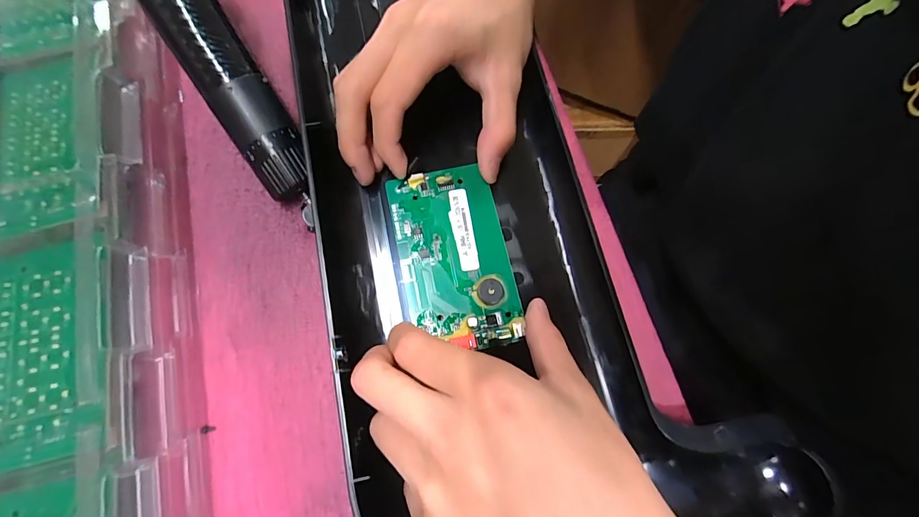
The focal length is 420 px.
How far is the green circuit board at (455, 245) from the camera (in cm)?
23.4
